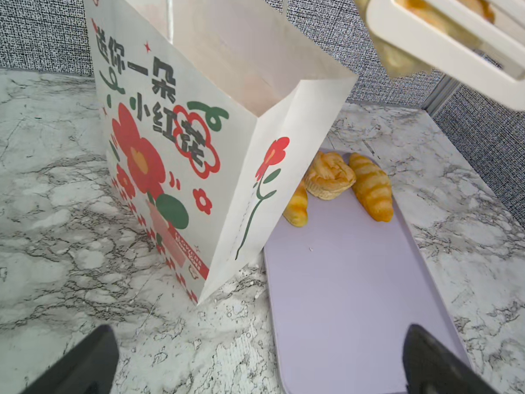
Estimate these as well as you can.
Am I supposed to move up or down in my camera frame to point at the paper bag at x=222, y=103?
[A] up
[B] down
[A] up

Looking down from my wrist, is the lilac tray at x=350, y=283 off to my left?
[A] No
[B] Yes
[A] No

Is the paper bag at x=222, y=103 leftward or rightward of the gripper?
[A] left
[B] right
[A] left

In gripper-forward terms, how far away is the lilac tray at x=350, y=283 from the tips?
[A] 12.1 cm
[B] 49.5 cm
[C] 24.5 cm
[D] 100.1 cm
[C] 24.5 cm

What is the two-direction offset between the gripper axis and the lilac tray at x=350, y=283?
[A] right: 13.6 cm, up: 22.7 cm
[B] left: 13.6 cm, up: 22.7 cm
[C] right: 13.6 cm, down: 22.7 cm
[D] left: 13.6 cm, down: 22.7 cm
[C] right: 13.6 cm, down: 22.7 cm

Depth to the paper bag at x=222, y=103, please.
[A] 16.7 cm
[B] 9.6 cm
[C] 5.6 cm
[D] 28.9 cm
[A] 16.7 cm

